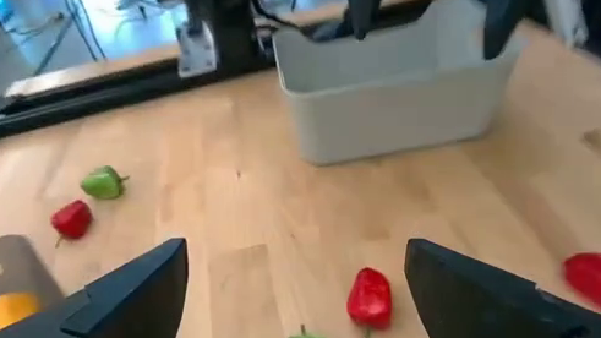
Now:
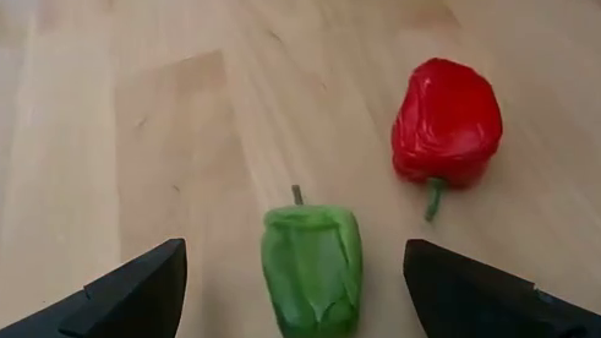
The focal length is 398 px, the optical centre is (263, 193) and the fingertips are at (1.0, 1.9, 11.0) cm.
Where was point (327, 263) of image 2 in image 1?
out of view
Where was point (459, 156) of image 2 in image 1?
[374, 315]
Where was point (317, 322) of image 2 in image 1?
out of view
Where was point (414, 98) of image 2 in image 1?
[357, 285]
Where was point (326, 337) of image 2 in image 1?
out of view
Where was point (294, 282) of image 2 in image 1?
out of view
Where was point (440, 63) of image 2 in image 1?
[368, 270]
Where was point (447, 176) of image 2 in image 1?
[372, 324]
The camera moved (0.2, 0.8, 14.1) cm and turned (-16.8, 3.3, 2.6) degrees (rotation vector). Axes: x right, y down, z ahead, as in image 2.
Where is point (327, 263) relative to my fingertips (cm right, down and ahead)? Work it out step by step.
Same point in image 1: out of view, so can't triangulate
Estimated depth ≈ 9.5 cm
Right of the camera = (x − centre x) × depth ÷ focal length = (327 − 263) × 9.5 ÷ 398 = 1.5 cm
Down from the camera = (y − centre y) × depth ÷ focal length = (263 − 193) × 9.5 ÷ 398 = 1.7 cm
From the fingertips = (right, down, depth) − fingertips = (1.5, 1.7, 9.5) − (1.0, 1.9, 11.0) = (0.5, -0.2, -1.5) cm
Between the fingers? yes
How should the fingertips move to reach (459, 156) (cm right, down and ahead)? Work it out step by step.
Same point in image 1: (374, 315)
Lens distortion: small
Without the rotation = (374, 315) rotated by (16.8, -3.3, -2.6) degrees = (348, 190)
Parallax in x = 348 − 459 = -111 px
Pixels from centre = 348 − 263 = 85 px
Depth = (focal length × move right − pixels from centre × move ahead) ÷ parallax = (398 × 0.2 − 85 × 14.1) ÷ (-111) = (79.6 − 1198.5) ÷ (-111) = -1118.9 ÷ (-111) = 10.1 cm
Right of the camera = (x − centre x) × depth ÷ focal length = (459 − 263) × 10.1 ÷ 398 = 5.0 cm
Down from the camera = (y − centre y) × depth ÷ focal length = (156 − 193) × 10.1 ÷ 398 = -0.9 cm
From the fingertips = (right, down, depth) − fingertips = (5.0, -0.9, 10.1) − (1.0, 1.9, 11.0) = (4.0, -2.8, -0.9) cm
Between the fingers? no
